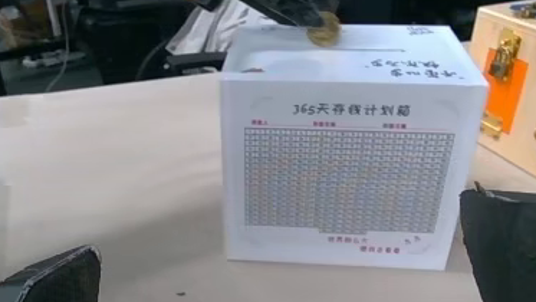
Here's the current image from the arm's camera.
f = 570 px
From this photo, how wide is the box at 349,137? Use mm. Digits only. 157
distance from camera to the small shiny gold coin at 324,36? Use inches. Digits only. 16.1
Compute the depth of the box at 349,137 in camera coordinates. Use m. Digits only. 0.360
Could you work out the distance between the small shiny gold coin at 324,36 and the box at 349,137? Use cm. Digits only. 9.4
